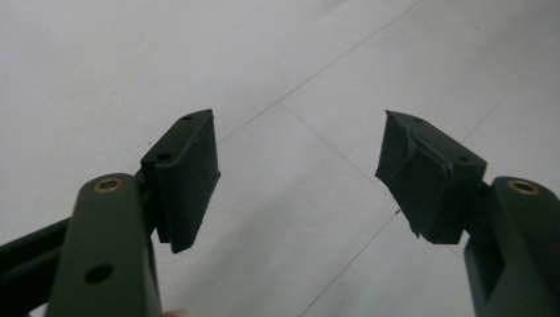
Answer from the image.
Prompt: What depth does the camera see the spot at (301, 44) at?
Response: ~19.9 cm

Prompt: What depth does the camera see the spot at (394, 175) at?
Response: ~10.2 cm

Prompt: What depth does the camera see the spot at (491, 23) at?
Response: ~20.8 cm

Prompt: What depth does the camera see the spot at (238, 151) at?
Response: ~15.7 cm

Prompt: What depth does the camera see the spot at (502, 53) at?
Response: ~19.2 cm

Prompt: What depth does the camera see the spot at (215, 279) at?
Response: ~12.4 cm

